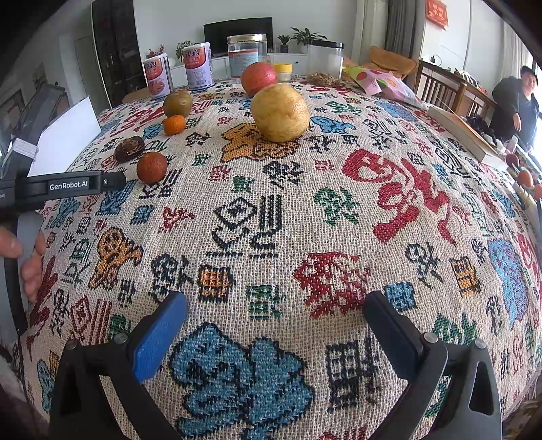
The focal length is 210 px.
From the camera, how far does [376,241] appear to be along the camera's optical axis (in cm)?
13.2

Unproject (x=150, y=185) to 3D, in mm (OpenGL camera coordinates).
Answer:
(-120, 45, -173)

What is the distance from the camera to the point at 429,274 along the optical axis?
0.115 metres

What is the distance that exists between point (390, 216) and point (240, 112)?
0.807 feet

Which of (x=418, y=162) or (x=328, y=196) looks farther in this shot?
(x=418, y=162)

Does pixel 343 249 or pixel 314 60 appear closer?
pixel 343 249

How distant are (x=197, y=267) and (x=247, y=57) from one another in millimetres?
451

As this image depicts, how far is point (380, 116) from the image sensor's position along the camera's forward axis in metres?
0.272

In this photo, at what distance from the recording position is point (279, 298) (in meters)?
0.110

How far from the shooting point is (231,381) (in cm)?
8.3

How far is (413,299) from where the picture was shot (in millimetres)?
105

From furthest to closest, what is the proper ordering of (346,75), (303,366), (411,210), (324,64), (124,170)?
1. (346,75)
2. (324,64)
3. (124,170)
4. (411,210)
5. (303,366)

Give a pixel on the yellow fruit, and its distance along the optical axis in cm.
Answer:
(279, 112), 16.3 cm

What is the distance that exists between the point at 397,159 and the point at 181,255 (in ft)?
0.759

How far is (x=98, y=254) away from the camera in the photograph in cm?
12.6

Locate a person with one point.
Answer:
[518, 102]

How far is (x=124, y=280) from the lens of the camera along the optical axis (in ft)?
0.373

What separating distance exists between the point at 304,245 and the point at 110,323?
0.140 meters

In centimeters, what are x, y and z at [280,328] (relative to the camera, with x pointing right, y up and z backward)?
(0.3, -5.0, -10.0)
